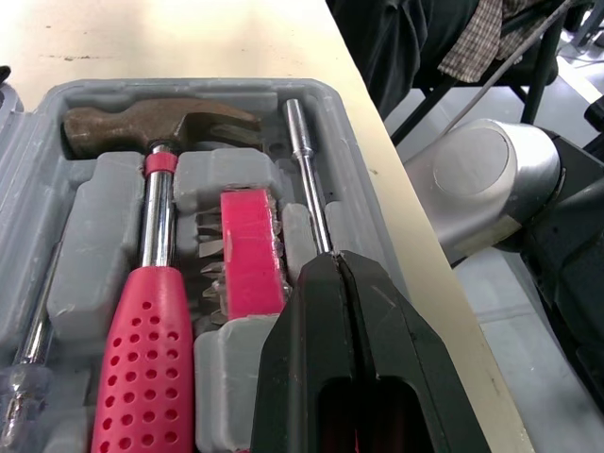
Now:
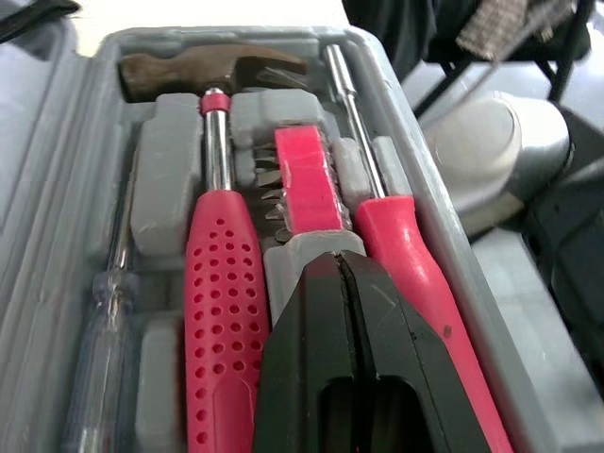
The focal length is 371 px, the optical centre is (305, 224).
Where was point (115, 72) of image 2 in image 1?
[56, 127]
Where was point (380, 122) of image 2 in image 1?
[336, 183]
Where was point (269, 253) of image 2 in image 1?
[200, 340]
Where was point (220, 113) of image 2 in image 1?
[164, 175]
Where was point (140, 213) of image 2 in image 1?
[59, 293]
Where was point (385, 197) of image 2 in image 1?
hidden
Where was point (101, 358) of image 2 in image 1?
out of view
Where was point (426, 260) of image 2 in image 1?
hidden
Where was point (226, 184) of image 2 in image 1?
[161, 257]
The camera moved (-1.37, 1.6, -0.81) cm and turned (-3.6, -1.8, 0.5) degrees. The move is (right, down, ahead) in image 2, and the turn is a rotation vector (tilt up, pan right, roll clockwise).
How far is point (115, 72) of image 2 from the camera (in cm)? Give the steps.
Same point in image 1: (56, 127)
Lens distortion: small
With the camera's turn undone = (56, 127) rotated by (3.6, 1.8, -0.5) degrees = (67, 106)
Parallax in x = 67 - 115 = -48 px
Pixels from centre = 67 - 305 = -238 px
Depth = (focal length × move right - pixels from centre × move ahead) / parallax = (371 × (-1.37) - (-238) × (-0.81)) / (-48) = (-508.27 - 192.78) / (-48) = -701.05 / (-48) = 14.6 cm
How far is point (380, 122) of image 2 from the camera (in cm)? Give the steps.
Same point in image 1: (336, 183)
Lens distortion: small
With the camera's turn undone = (336, 183) rotated by (3.6, 1.8, -0.5) degrees = (348, 159)
Parallax in y = 159 - 122 = 37 px
Pixels from centre = 159 - 224 = -65 px
Depth = (focal length × move down - pixels from centre × move ahead) / parallax = (371 × 1.6 - (-65) × (-0.81)) / 37 = (593.6 - 52.65) / 37 = 540.95 / 37 = 14.6 cm
